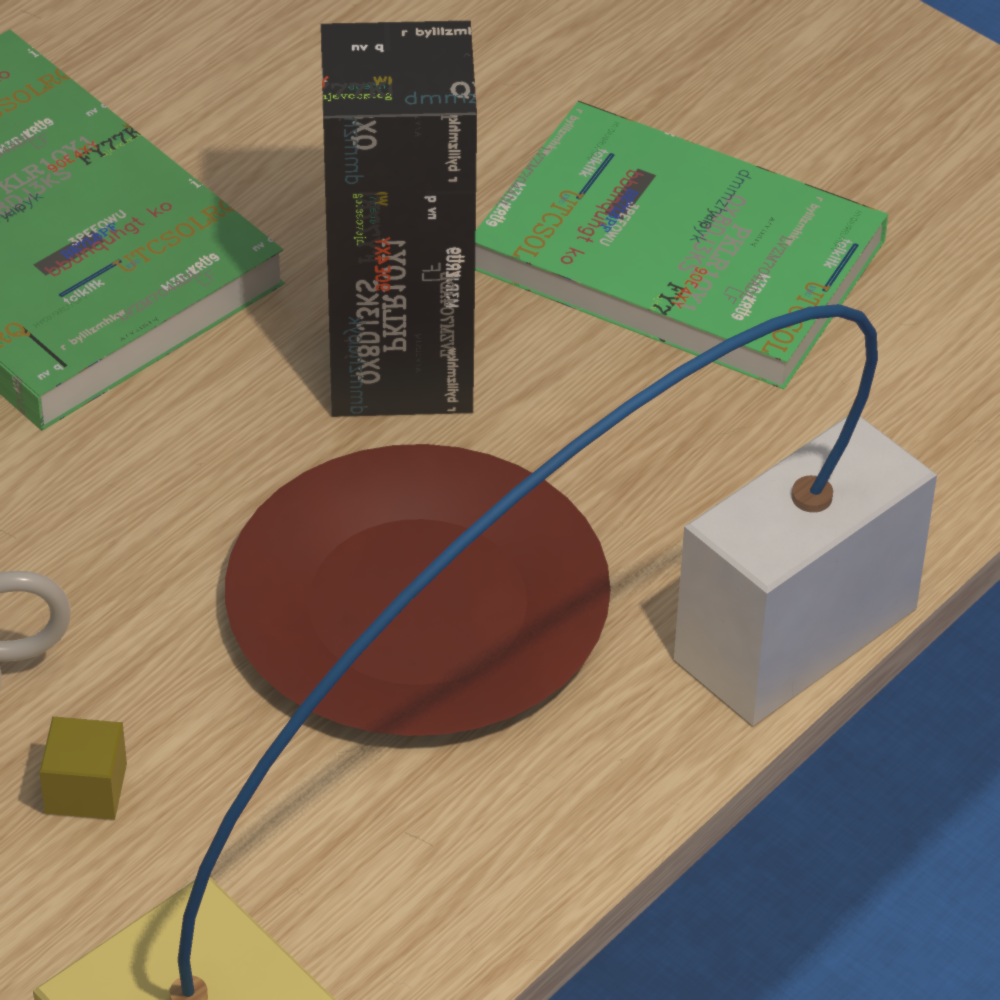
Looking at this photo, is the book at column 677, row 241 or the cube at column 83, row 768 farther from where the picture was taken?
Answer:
the book
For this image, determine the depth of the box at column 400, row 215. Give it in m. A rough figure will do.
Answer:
approx. 1.8 m
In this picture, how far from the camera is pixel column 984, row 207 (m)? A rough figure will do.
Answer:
approx. 2.0 m
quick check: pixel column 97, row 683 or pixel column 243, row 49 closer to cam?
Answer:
pixel column 97, row 683
